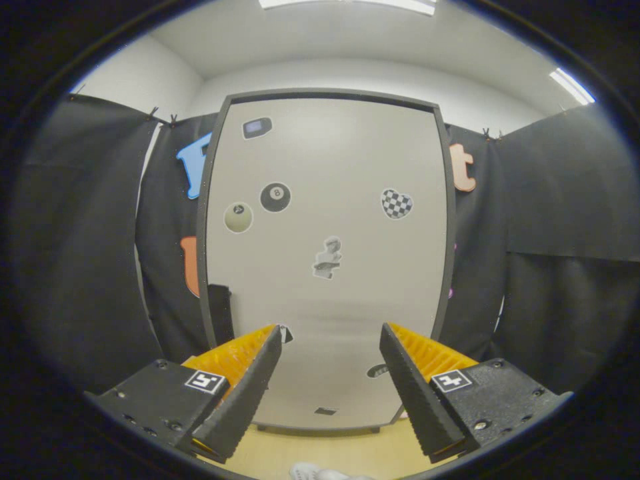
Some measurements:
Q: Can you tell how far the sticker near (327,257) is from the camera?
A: Around 28.5 cm
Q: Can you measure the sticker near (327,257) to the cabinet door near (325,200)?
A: Around 8.8 cm
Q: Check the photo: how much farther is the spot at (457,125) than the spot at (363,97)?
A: Around 70.3 cm
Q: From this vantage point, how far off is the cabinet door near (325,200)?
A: Around 28.5 cm
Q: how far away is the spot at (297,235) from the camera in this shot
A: Around 28.7 cm
